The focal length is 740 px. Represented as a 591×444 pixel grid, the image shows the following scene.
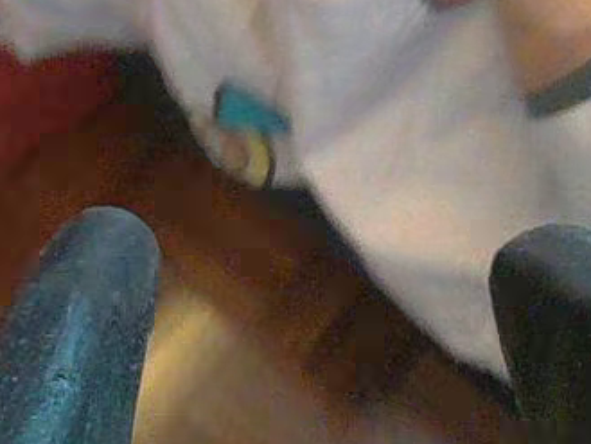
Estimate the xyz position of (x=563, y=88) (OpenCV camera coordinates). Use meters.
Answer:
(0.078, -0.039, 0.213)

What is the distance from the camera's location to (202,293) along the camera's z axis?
0.601 meters

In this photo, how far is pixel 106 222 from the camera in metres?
0.095

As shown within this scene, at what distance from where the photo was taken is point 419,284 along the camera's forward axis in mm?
323

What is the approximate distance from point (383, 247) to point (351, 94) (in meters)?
0.074

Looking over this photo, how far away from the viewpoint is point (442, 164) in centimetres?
27.9

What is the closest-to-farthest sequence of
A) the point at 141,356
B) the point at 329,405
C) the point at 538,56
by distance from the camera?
the point at 141,356
the point at 538,56
the point at 329,405

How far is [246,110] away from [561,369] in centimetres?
28.5

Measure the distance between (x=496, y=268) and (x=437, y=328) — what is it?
0.253 m

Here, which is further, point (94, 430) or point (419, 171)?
point (419, 171)

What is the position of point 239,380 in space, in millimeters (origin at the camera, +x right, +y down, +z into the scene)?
(-45, 126, 579)

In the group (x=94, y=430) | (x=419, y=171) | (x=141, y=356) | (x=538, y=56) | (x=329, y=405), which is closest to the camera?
(x=94, y=430)

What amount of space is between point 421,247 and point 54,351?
25.2 centimetres

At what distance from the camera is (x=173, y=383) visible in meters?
0.578

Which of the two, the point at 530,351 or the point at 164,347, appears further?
the point at 164,347

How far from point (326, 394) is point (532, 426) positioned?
1.619 ft

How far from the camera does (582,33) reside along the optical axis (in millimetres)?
204

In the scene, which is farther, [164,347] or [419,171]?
[164,347]

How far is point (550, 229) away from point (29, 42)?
403 mm

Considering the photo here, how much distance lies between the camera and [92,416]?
0.216 ft

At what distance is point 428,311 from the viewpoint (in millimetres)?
339

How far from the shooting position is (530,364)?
3.69 inches

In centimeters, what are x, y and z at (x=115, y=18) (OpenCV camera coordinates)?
(-10.0, -11.3, 39.7)
